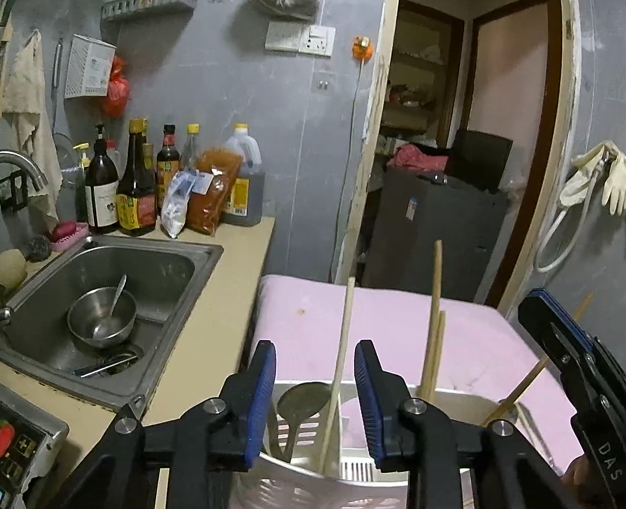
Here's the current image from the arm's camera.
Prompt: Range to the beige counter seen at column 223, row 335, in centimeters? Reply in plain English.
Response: About 37.6 cm from the camera.

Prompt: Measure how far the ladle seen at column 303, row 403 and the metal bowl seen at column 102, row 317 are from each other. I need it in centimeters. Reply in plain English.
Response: Around 57.7 cm, point to point.

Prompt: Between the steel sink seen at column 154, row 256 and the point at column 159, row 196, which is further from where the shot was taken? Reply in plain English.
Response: The point at column 159, row 196, it's more distant.

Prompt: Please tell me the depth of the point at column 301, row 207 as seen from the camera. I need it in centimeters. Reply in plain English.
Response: 82.2 cm, roughly.

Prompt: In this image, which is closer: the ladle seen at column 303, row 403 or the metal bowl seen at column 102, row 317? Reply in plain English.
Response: The ladle is nearer the lens.

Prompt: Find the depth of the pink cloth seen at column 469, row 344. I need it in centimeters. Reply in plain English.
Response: It's roughly 42.2 cm from the lens.

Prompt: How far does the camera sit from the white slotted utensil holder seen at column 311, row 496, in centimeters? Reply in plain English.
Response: 13.2 cm, roughly.

